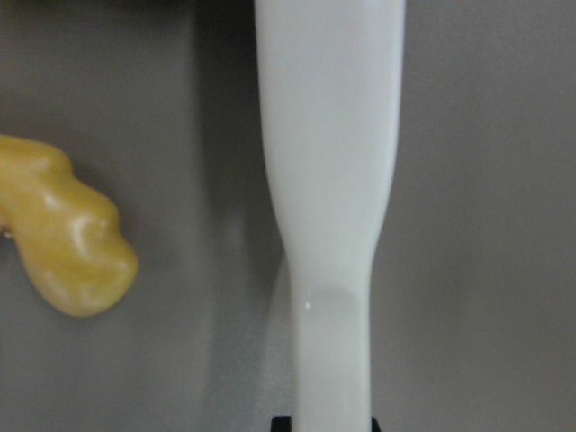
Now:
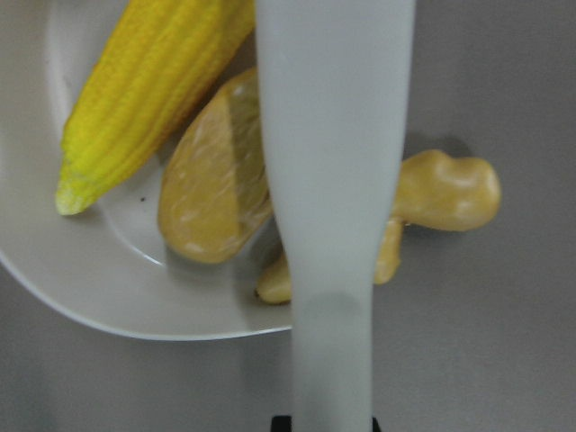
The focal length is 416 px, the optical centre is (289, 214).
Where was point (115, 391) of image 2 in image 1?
out of view
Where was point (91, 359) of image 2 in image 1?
out of view
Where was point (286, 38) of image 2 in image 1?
moved
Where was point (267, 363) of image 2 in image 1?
out of view
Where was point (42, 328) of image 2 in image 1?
out of view
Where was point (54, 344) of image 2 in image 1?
out of view
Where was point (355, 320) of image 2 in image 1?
moved
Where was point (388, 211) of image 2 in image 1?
moved
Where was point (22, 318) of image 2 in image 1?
out of view
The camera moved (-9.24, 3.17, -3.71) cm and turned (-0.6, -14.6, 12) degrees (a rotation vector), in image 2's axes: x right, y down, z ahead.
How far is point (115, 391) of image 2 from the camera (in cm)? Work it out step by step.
Same point in image 1: out of view, so can't triangulate
Depth ≈ 29.0 cm
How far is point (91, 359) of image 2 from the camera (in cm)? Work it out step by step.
Same point in image 1: out of view, so can't triangulate
Depth ≈ 28.5 cm
